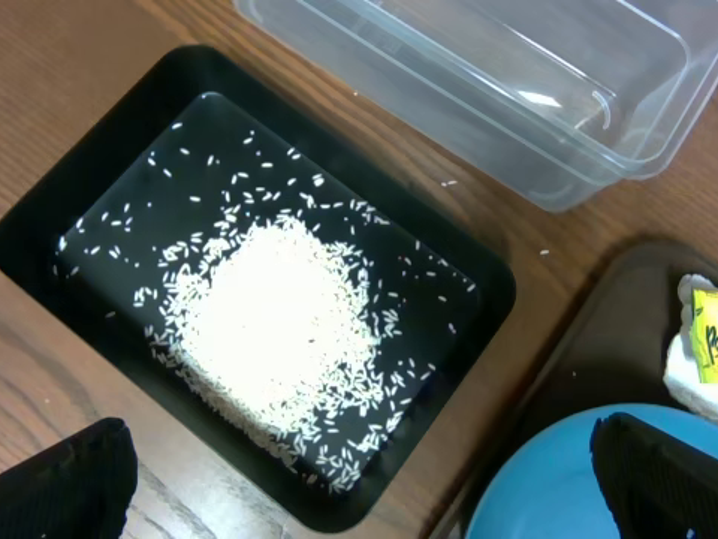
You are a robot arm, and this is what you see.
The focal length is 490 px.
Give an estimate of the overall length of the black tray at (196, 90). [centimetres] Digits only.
27.7
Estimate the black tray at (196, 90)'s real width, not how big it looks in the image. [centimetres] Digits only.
19.8
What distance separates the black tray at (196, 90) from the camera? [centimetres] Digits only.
34.1
